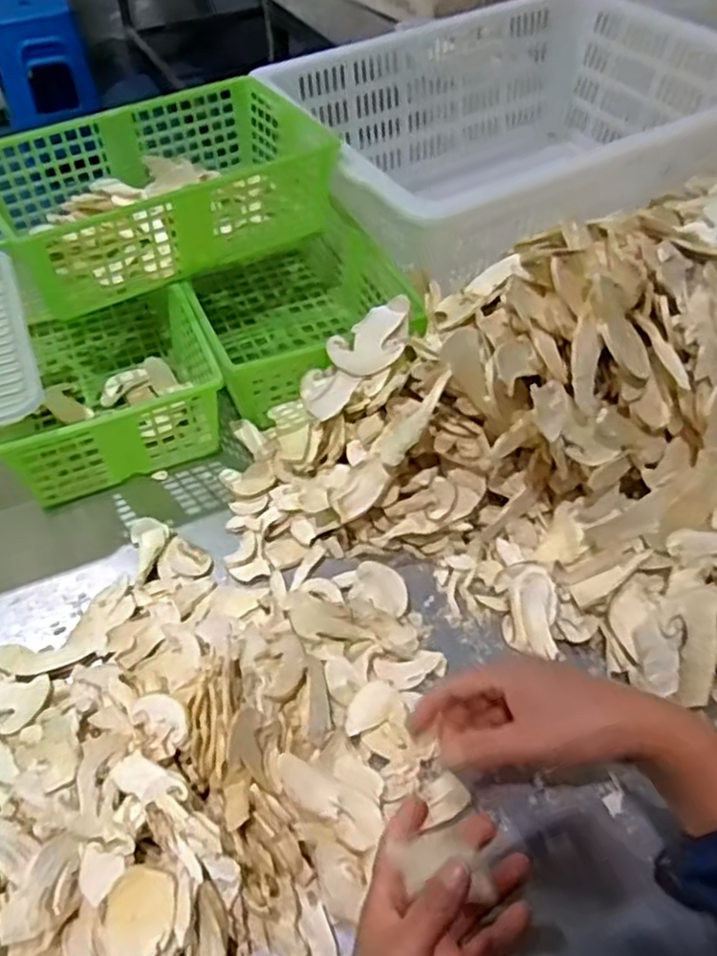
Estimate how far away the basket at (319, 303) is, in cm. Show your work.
Edge pixels: (231, 400), (408, 280)
True size ≈ 24.0 cm
Size in pixels = √((408 − 231)² + (400 − 280)²) = 214 px
Focal length ≈ 710 px
Depth = focal length × true size ÷ size in pixels = 710 × 24.0 ÷ 214 = 79.6 cm
